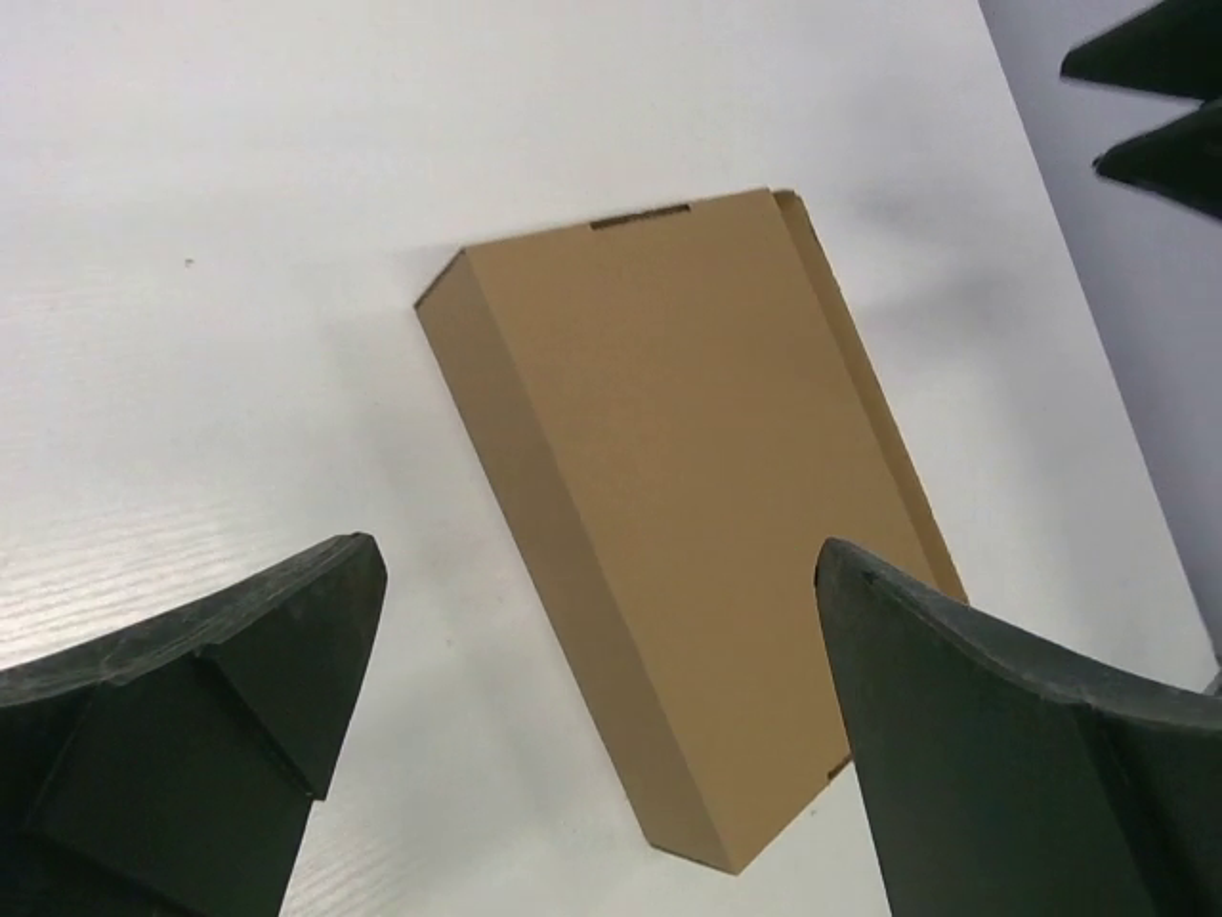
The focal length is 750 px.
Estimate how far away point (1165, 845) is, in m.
0.056
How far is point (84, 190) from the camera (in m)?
0.267
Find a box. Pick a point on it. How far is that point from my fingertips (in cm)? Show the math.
Where the fingertips would meet: at (596, 547), depth ≈ 15.0 cm
Box: at (659, 373), depth ≈ 31.4 cm
Forward = object depth − fingertip depth = 31.4 − 15.0 = 16.4 cm
Right of the fingertips ≈ 2.2 cm
Down from the fingertips ≈ -5.5 cm
Straight-line distance = √(forward² + right² + down²) = √(16.4² + 2.2² + (-5.5)²) = 17.4 cm
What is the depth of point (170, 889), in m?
0.084
